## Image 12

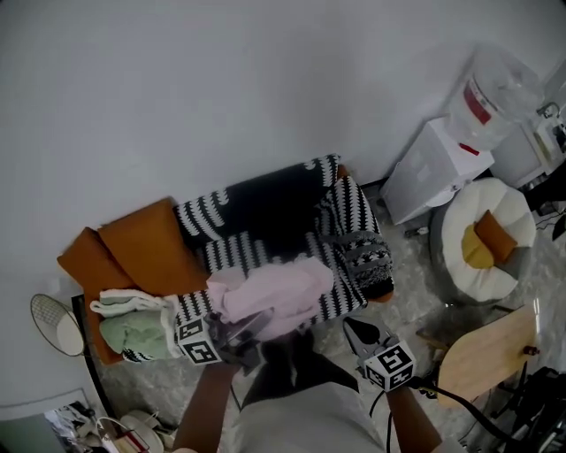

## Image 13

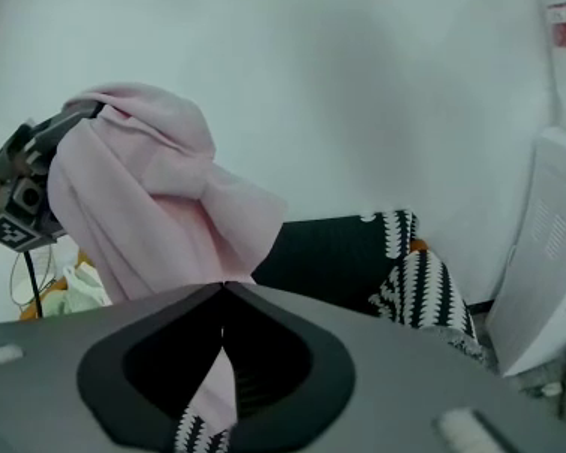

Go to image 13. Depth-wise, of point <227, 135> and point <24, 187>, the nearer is point <24, 187>.
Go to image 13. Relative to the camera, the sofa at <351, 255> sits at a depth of 0.854 m.
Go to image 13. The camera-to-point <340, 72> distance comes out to 0.598 m.
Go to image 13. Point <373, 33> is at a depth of 0.518 m.
